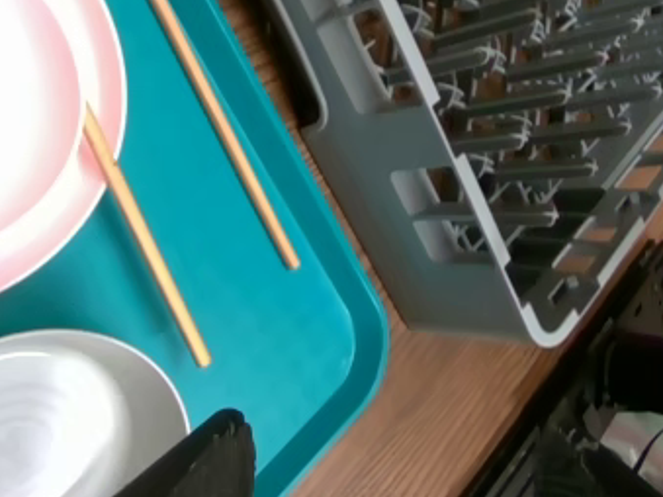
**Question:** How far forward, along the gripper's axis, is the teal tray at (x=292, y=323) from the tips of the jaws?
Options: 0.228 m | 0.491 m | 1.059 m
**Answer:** 0.228 m

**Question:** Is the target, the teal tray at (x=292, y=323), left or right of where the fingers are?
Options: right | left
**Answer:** left

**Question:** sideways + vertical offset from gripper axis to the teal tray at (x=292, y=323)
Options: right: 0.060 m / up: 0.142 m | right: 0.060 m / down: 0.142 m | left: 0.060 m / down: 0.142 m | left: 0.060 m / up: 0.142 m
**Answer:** left: 0.060 m / down: 0.142 m

